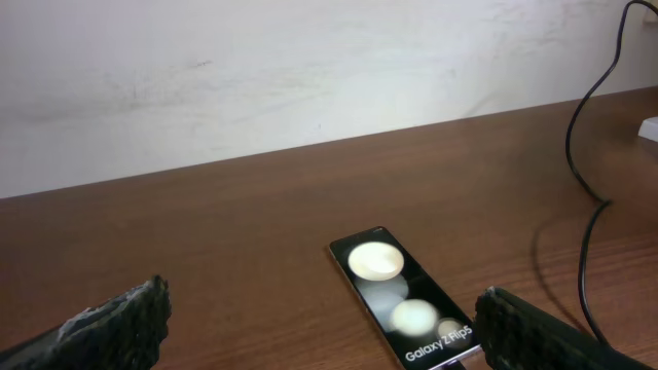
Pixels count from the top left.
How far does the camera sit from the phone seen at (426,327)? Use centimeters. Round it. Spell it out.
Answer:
twenty-seven centimetres
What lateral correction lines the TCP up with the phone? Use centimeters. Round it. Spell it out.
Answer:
right: eight centimetres
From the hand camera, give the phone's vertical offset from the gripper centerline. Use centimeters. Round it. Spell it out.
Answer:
down: fifteen centimetres
